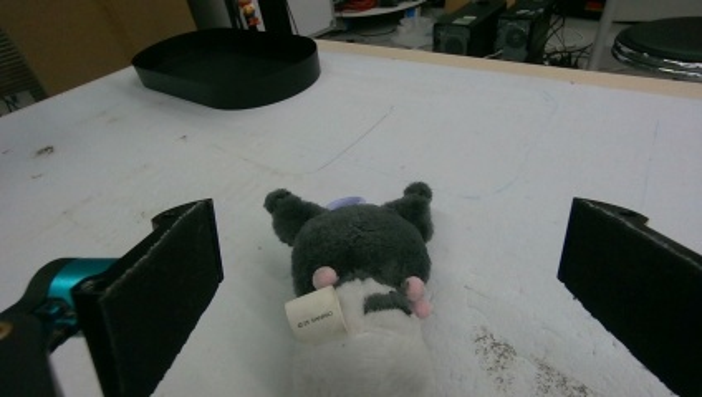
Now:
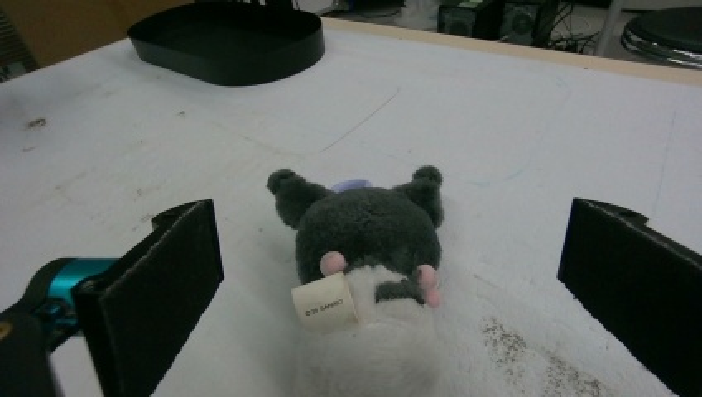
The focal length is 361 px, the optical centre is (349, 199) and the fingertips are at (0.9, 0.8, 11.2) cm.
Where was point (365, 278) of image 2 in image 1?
[355, 291]
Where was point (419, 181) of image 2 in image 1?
[410, 197]
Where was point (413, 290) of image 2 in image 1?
[400, 301]
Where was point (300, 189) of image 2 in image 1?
[295, 208]
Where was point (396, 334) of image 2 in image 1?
[384, 343]
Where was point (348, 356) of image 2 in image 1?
[338, 365]
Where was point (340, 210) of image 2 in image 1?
[331, 227]
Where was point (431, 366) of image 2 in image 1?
[417, 373]
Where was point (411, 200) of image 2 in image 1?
[401, 216]
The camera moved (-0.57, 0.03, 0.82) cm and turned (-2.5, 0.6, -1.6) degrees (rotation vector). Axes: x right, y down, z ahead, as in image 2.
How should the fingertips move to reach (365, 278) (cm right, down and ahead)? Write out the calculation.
Same point in image 1: (355, 291)
Lens distortion: small
With the camera's turn undone = (355, 291) rotated by (2.5, -0.6, 1.6) degrees = (349, 274)
Disparity in x = 349 − 365 = -16 px
Pixels from centre = 349 − 349 = 0 px
Depth = (focal length × move right − pixels from centre × move ahead) ÷ disparity = (361 × (-0.57) − 0 × 0.82) ÷ (-16) = (-205.77 − 0) ÷ (-16) = -205.77 ÷ (-16) = 12.9 cm
Right of the camera = (x − centre x) × depth ÷ focal length = (365 − 349) × 12.9 ÷ 361 = 0.6 cm
Down from the camera = (y − centre y) × depth ÷ focal length = (278 − 199) × 12.9 ÷ 361 = 2.8 cm
Offset = (right, down, depth) − fingertips = (0.6, 2.8, 12.9) − (0.9, 0.8, 11.2) = (-0.3, 2.0, 1.7) cm
Between the fingers? no
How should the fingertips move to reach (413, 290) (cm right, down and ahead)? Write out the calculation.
Same point in image 1: (400, 301)
Lens distortion: small
With the camera's turn undone = (400, 301) rotated by (2.5, -0.6, 1.6) degrees = (393, 285)
Disparity in x = 393 − 413 = -20 px
Pixels from centre = 393 − 349 = 44 px
Depth = (focal length × move right − pixels from centre × move ahead) ÷ disparity = (361 × (-0.57) − 44 × 0.82) ÷ (-20) = (-205.77 − 36.08) ÷ (-20) = -241.85 ÷ (-20) = 12.1 cm
Right of the camera = (x − centre x) × depth ÷ focal length = (413 − 349) × 12.1 ÷ 361 = 2.1 cm
Down from the camera = (y − centre y) × depth ÷ focal length = (290 − 199) × 12.1 ÷ 361 = 3.1 cm
Offset = (right, down, depth) − fingertips = (2.1, 3.1, 12.1) − (0.9, 0.8, 11.2) = (1.2, 2.3, 0.9) cm
Between the fingers? no
